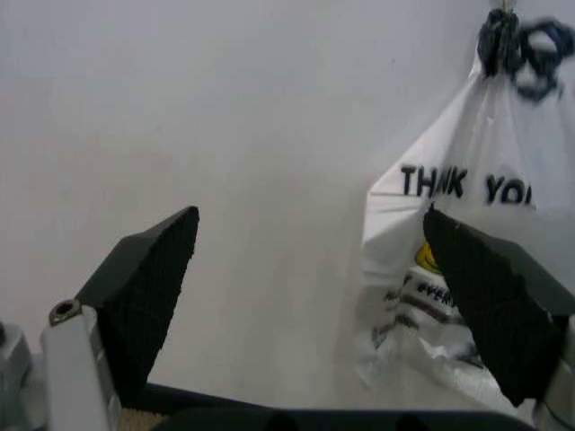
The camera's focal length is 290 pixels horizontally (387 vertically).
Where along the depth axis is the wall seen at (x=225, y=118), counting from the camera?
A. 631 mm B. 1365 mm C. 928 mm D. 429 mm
D.
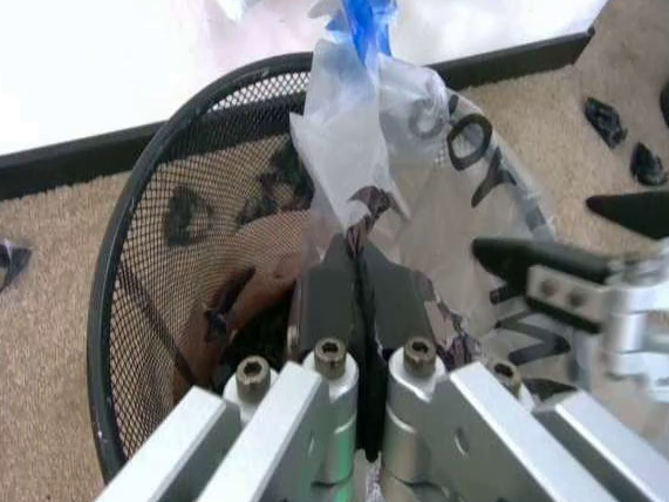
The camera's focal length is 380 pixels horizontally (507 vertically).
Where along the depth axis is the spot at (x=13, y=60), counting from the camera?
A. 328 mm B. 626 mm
A.
